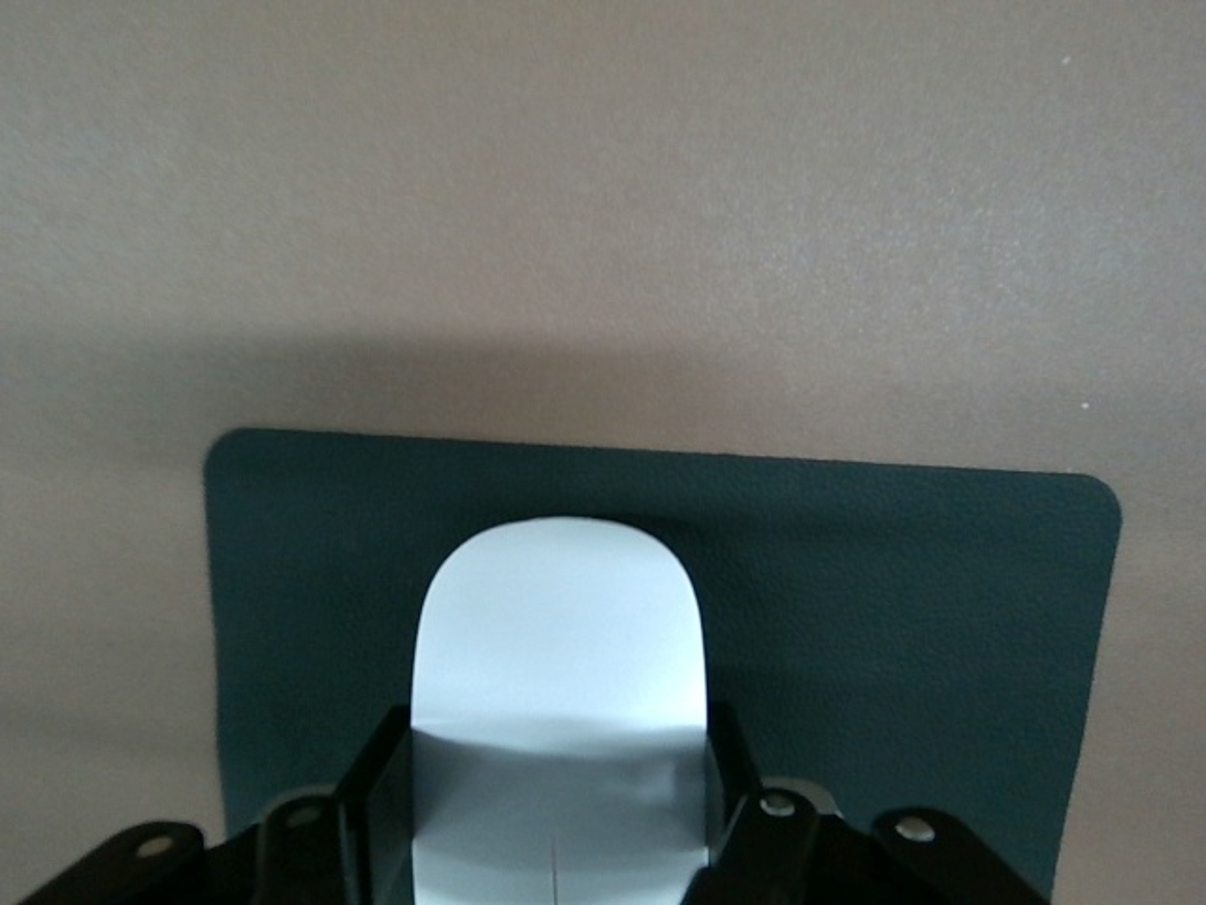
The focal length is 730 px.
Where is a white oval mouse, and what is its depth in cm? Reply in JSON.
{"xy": [558, 692], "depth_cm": 14.3}
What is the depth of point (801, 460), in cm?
16.0
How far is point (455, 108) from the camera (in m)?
0.148
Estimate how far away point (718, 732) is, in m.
0.141
